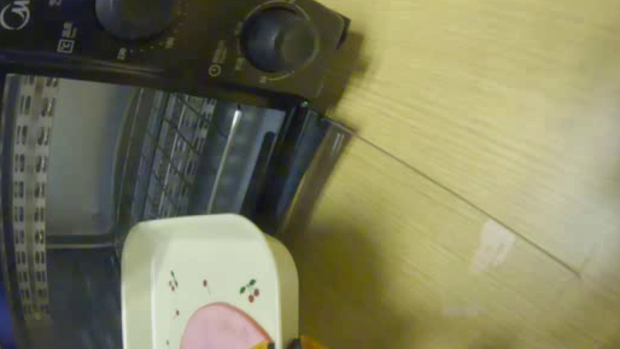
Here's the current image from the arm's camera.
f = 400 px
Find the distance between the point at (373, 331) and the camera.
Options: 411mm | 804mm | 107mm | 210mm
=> 210mm
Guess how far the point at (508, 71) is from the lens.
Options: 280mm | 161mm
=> 161mm
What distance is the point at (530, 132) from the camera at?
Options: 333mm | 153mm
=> 153mm
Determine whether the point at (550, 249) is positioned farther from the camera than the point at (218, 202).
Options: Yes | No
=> No
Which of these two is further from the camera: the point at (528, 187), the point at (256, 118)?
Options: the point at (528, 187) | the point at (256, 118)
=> the point at (256, 118)
